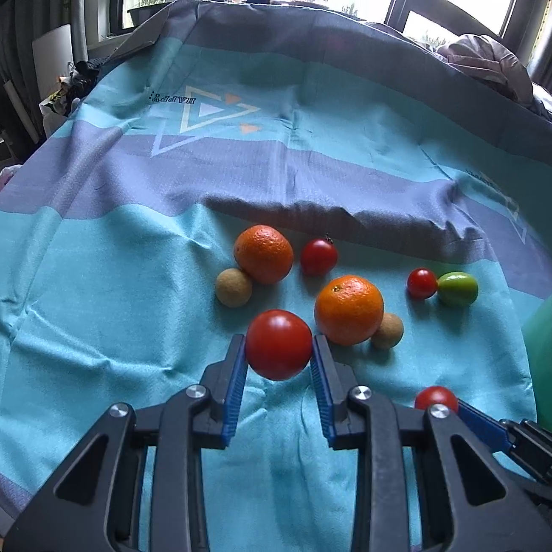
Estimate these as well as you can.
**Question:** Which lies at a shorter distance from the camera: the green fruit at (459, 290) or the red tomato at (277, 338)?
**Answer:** The red tomato

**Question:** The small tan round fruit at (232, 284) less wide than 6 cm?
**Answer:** Yes

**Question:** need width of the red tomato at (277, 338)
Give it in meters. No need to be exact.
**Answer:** 0.03 m

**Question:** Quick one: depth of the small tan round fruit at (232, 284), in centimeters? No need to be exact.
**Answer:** 17 cm

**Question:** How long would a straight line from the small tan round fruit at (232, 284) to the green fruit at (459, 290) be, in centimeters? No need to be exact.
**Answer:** 19 cm

